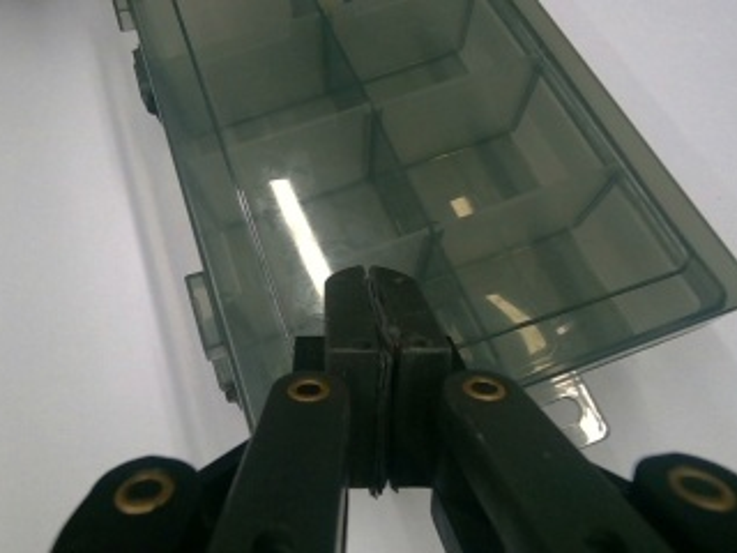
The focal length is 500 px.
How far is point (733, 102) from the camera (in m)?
0.207
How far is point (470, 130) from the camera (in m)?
0.193
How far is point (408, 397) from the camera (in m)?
0.078
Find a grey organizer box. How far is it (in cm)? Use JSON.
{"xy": [404, 137], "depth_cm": 18.3}
